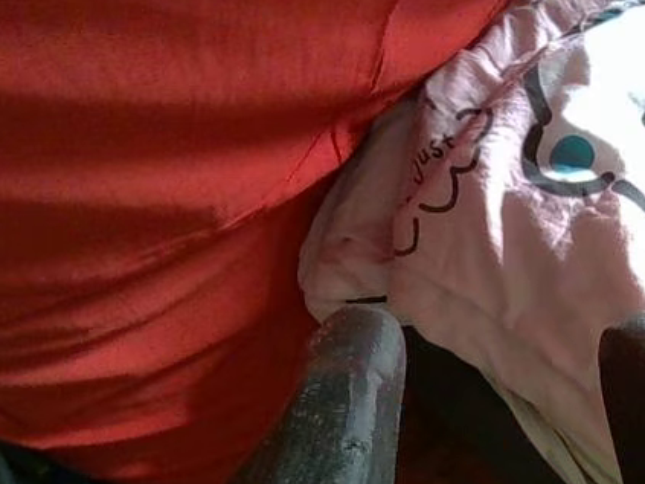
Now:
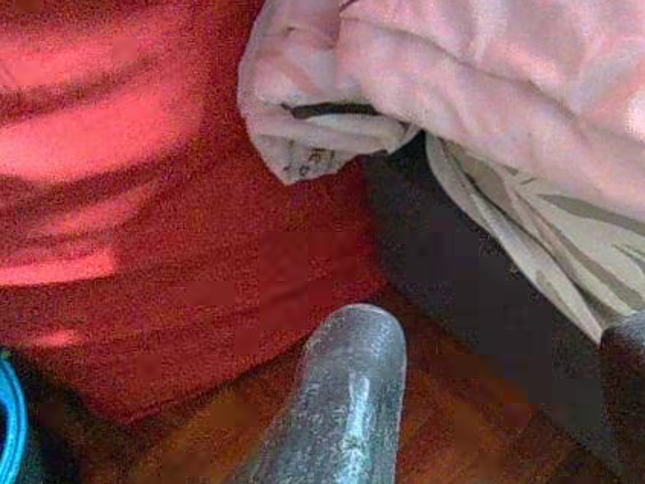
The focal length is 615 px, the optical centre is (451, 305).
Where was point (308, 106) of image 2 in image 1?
[360, 299]
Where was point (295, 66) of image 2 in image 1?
[352, 274]
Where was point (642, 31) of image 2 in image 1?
hidden
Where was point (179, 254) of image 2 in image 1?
[240, 399]
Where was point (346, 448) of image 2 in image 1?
on the gripper
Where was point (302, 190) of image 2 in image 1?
hidden
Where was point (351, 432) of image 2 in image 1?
on the gripper
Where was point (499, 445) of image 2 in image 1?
out of view
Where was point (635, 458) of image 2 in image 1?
on the gripper
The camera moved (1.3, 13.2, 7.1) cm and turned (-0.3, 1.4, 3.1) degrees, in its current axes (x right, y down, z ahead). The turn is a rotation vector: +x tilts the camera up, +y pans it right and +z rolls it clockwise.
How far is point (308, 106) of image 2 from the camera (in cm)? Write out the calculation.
Match in image 1: (360, 299)
Lens distortion: small
With the camera's turn undone = (360, 299) rotated by (0.3, -1.4, -3.1) degrees = (344, 301)
Disparity in y = 301 - 106 = 195 px
Pixels from centre = 301 - 305 = -4 px
Depth = (focal length · move down - pixels from centre · move ahead) / disparity = (615 · 13.2 - (-4) · 7.1) / 195 = (8118 - (-28.4)) / 195 = 8146.4 / 195 = 41.8 cm
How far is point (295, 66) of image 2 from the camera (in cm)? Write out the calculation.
Match in image 1: (352, 274)
Lens distortion: small
With the camera's turn undone = (352, 274) rotated by (0.3, -1.4, -3.1) degrees = (335, 276)
Disparity in y = 276 - 66 = 210 px
Pixels from centre = 276 - 305 = -29 px
Depth = (focal length · move down - pixels from centre · move ahead) / disparity = (615 · 13.2 - (-29) · 7.1) / 210 = (8118 - (-205.9)) / 210 = 8323.9 / 210 = 39.6 cm
